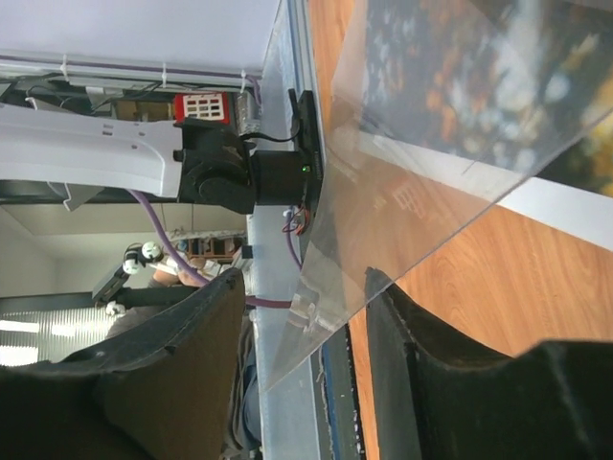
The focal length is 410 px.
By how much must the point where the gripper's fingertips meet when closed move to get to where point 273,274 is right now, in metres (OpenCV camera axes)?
(-0.052, 0.057, 0.540)

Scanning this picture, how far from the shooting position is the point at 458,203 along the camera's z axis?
0.698ft

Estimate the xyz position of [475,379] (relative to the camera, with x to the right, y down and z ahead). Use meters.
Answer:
(0.018, 0.016, 0.043)

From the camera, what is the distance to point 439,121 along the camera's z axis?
8.97 inches

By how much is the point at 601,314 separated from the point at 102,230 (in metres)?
2.985

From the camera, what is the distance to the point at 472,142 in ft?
0.660

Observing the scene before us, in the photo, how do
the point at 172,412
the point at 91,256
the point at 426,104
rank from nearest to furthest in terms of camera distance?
the point at 172,412, the point at 426,104, the point at 91,256

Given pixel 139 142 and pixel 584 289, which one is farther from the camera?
pixel 139 142

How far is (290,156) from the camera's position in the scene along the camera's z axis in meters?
0.453

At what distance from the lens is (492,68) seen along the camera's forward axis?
18.5cm

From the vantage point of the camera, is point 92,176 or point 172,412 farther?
point 92,176

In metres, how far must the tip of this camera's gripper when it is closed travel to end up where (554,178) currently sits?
0.104

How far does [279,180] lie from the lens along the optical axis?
44.3 cm

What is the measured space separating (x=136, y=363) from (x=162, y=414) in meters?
0.014

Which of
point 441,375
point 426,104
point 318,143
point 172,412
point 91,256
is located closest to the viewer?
point 441,375

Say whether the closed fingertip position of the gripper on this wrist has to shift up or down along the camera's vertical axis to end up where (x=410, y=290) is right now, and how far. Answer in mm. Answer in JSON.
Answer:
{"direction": "down", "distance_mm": 24}

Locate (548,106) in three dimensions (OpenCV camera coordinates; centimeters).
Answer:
(9.3, -4.8, 15.5)

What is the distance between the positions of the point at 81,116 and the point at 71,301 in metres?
2.099

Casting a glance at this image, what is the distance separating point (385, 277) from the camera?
0.994 feet

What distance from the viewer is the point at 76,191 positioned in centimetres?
66.7

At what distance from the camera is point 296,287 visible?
53.8 cm

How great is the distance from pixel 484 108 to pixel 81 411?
196mm

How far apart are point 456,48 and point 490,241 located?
101 mm

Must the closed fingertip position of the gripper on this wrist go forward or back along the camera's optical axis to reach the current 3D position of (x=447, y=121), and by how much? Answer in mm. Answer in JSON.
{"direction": "forward", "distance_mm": 72}

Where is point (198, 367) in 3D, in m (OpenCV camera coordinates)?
(-0.025, 0.031, 0.095)

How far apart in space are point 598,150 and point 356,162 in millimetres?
227

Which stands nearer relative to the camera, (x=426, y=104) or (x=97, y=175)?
(x=426, y=104)
